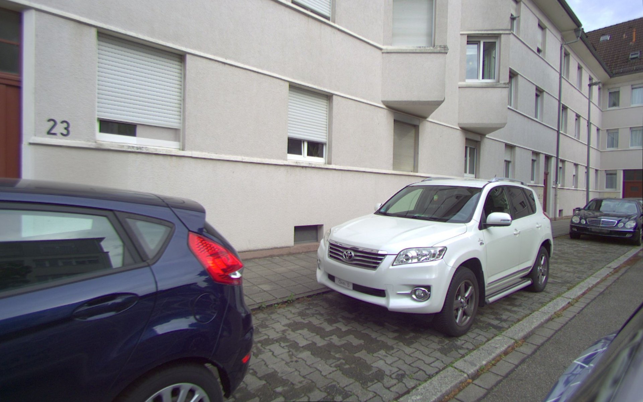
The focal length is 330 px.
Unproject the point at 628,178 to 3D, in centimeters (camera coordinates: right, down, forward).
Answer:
(2311, -133, 2472)

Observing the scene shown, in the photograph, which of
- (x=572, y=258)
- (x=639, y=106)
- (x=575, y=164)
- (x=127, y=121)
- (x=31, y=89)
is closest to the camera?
(x=31, y=89)

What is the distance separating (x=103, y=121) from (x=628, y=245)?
1390 cm

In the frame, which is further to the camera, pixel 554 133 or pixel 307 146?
pixel 554 133

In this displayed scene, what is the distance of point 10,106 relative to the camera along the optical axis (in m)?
4.15

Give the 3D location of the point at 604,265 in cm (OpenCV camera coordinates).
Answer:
(604, 139, 700)

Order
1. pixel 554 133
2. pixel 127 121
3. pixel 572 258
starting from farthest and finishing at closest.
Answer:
pixel 554 133
pixel 572 258
pixel 127 121

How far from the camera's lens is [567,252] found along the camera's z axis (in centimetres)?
842

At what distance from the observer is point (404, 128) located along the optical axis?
30.5ft

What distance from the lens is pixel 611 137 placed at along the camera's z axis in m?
25.4

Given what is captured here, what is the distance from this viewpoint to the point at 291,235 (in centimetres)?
677

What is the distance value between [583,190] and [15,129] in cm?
2751

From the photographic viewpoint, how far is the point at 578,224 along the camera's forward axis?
11.1m

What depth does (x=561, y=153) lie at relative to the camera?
18442mm

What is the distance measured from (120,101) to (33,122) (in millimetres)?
1075

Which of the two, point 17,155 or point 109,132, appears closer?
point 17,155

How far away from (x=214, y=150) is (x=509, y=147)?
13.1 meters

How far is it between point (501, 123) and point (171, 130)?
10.1 metres

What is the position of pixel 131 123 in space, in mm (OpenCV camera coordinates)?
(-2790, -1070, 4982)

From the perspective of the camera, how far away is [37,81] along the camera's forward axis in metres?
4.19

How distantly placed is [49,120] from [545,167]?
19.4 meters

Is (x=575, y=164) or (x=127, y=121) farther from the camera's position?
(x=575, y=164)

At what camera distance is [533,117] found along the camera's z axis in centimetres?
1540
